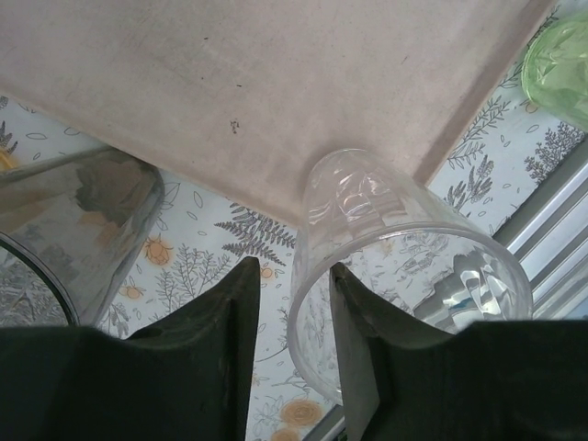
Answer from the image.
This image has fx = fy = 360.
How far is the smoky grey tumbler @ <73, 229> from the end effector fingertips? 8.8cm
